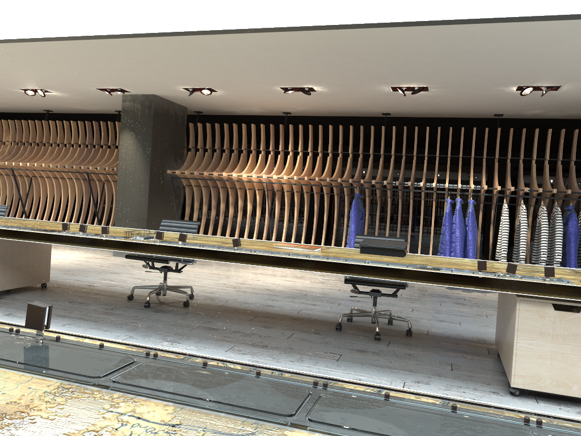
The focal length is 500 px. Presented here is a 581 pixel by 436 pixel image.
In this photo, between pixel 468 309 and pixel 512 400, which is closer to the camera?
pixel 512 400

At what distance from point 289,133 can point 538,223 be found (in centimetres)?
716

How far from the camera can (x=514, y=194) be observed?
14242 mm

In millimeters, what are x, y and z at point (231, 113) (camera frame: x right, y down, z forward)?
(-1144, -1872, 9805)

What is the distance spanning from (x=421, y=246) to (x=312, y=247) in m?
11.5

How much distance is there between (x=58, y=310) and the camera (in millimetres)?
4637

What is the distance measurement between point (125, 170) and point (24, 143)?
1632 cm

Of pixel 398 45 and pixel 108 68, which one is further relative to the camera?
pixel 108 68

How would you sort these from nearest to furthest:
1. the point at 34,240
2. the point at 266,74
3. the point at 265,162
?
the point at 34,240 < the point at 266,74 < the point at 265,162

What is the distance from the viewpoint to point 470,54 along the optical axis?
5.23 m

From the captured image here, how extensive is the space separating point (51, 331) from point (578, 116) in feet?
28.4

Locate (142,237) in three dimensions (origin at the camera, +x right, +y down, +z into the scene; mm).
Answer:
(-1180, 220, 4000)

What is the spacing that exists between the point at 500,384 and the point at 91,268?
5.67 meters

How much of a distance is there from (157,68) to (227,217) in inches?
412

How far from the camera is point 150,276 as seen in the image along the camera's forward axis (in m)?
6.84

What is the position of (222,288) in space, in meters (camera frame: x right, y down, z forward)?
(-0.85, 0.98, 6.29)

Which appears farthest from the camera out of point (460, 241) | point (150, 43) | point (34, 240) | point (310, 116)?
point (310, 116)

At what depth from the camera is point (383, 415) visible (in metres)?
0.93

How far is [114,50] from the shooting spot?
19.4ft

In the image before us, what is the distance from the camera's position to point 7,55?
255 inches

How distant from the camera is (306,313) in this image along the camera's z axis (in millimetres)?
5181

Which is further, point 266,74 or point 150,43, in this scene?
point 266,74

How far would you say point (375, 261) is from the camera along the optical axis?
3.53 metres
